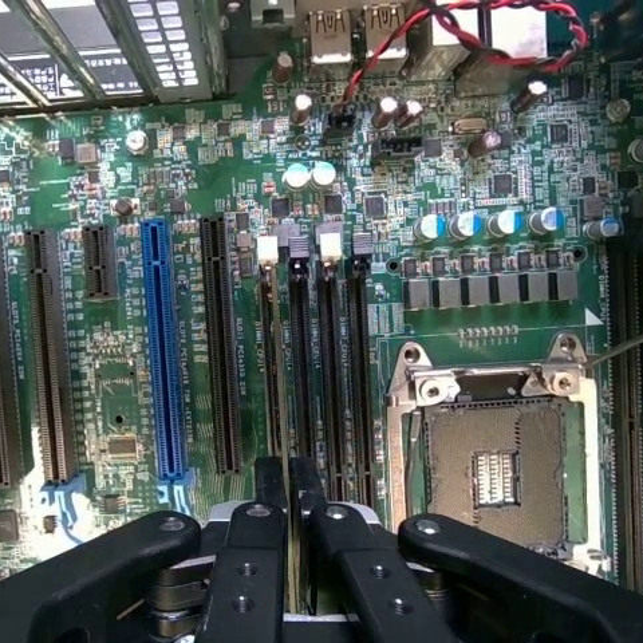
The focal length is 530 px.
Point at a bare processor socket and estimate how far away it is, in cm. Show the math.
Pixel: (492, 470)
Edge pixels: (390, 464), (599, 451)
Apparent size = √((599 − 390)² + (464 − 451)²) = 209 px
Physical size ≈ 7.7 cm
Depth = focal length × physical size / apparent size = 530 × 7.7 / 209 = 19.5 cm
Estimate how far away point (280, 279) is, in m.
0.189
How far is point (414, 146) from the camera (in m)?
0.179
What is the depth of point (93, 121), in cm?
19.0
